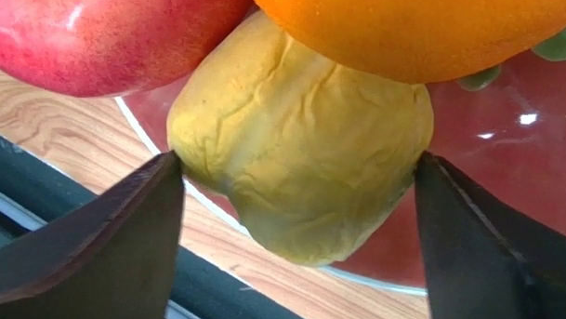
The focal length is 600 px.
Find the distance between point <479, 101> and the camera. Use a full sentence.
Along the camera's viewing axis, point <479, 101> is 0.162 m out.
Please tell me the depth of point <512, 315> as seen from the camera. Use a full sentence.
Point <512, 315> is at a depth of 0.082 m.
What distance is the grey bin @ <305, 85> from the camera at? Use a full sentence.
No grey bin in view, so I can't say.
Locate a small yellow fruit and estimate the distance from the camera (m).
<303, 134>, 0.125 m
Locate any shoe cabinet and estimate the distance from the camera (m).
I can't see the shoe cabinet here.
